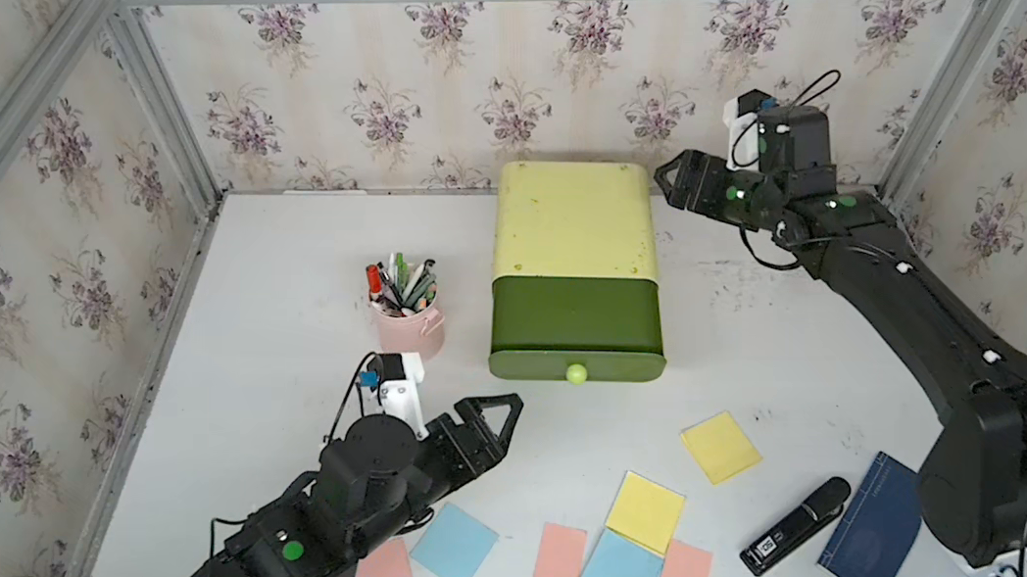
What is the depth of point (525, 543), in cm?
86.1
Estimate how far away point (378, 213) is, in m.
1.250
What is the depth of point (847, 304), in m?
0.617
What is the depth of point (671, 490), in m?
0.898
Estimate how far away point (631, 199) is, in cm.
91.7
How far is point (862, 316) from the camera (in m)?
0.603
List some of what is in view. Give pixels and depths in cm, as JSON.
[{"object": "dark blue notebook", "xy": [872, 535], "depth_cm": 85.5}, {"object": "pens in cup", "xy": [395, 285], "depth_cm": 98.4}]
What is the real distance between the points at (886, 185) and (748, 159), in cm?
25.2
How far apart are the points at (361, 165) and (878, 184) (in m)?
0.912
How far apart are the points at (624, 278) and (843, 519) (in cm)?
40.3
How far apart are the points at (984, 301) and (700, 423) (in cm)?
48.7
